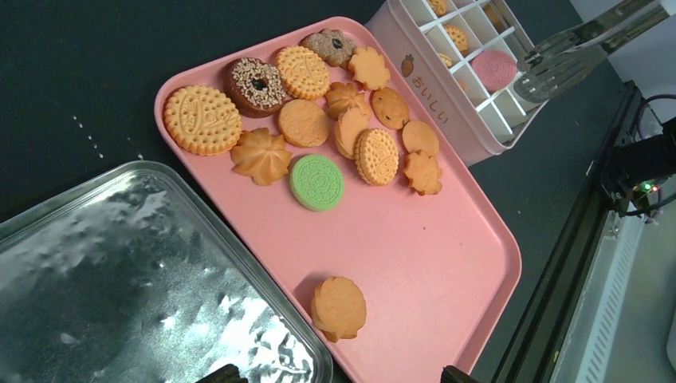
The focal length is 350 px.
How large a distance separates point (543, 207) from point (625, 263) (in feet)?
0.56

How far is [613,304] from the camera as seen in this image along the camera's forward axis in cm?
42.1

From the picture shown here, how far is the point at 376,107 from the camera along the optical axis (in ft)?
1.03

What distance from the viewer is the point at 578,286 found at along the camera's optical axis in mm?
394

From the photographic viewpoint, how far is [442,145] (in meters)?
0.34

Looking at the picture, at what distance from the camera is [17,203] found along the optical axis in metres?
0.17

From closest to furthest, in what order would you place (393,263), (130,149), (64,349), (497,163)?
(64,349) → (130,149) → (393,263) → (497,163)

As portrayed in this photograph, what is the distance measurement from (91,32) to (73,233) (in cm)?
12.7

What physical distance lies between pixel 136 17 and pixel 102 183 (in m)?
0.12

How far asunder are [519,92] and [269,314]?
1.084 feet

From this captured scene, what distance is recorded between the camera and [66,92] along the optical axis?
0.20 meters

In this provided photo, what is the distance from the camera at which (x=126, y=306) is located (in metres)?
0.18

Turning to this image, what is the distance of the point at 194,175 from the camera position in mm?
211

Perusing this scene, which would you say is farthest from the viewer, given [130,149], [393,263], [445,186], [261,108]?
[445,186]

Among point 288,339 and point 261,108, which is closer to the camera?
point 288,339

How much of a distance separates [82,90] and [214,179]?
89 mm

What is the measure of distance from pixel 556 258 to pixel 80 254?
438 mm

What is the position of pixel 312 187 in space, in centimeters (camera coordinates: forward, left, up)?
(25.4, 2.0, 0.5)

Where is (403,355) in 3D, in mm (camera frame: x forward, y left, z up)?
(259, -47, -121)

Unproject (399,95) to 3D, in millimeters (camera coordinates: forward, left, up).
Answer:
(330, -56, 94)

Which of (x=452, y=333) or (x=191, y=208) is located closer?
(x=191, y=208)

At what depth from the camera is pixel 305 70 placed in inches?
10.81

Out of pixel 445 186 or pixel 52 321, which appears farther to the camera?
pixel 445 186
